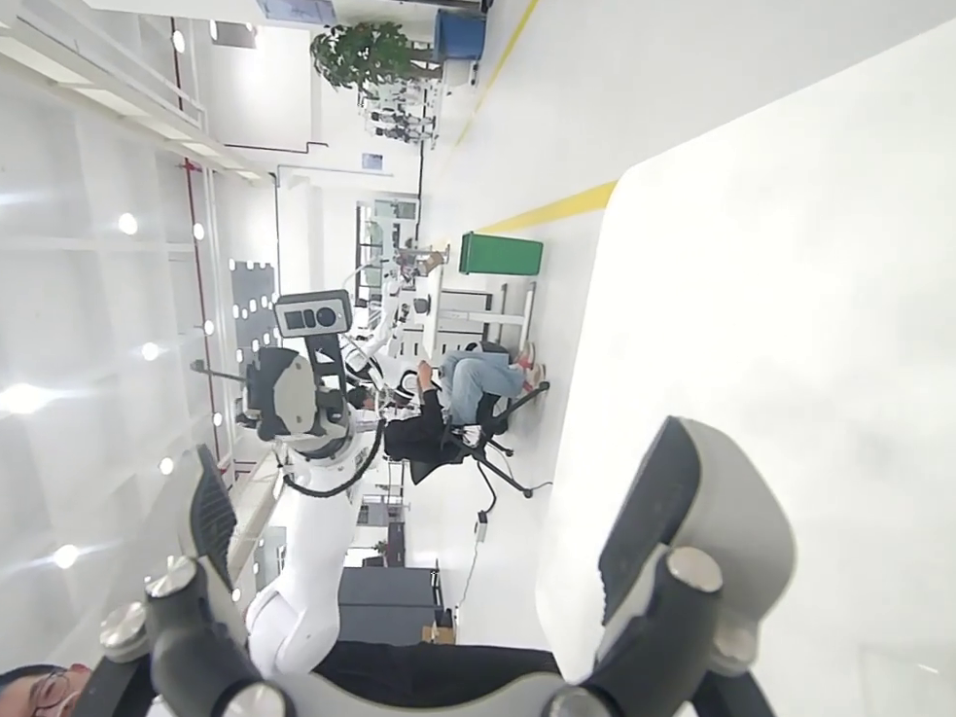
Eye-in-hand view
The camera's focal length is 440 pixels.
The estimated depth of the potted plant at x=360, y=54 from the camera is 439.1 cm.
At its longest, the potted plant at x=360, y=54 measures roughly 106.8 cm.
